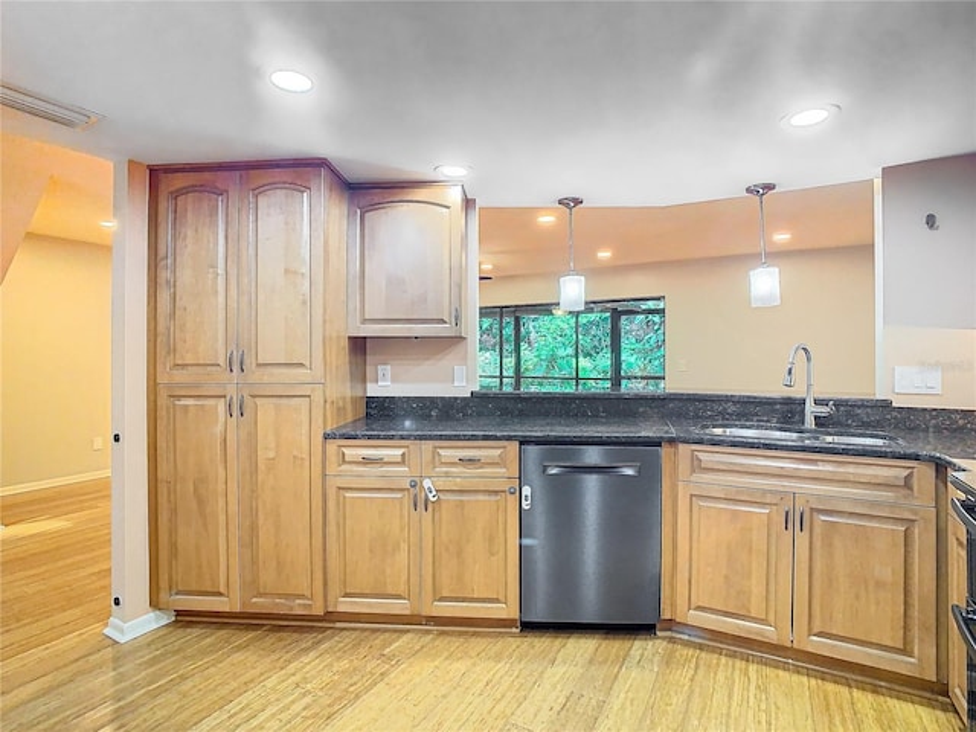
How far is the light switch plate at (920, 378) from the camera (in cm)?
246.5
